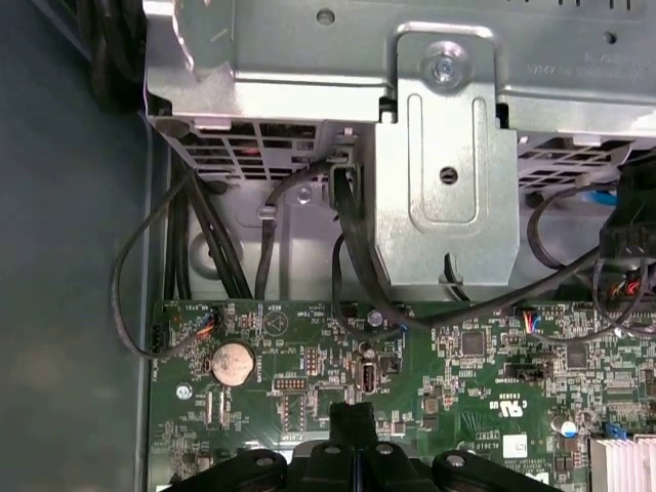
Estimate depth: the metal drive cage at (441, 174). Report lengths in inches.
Answer: Roughly 5.2 in
Need depth of the coin battery at (231, 361) from the camera. Report lengths in inches.
Answer: Roughly 7.7 in
Would you say point (550, 365) lies more than 20 in from where the camera is?
Answer: No
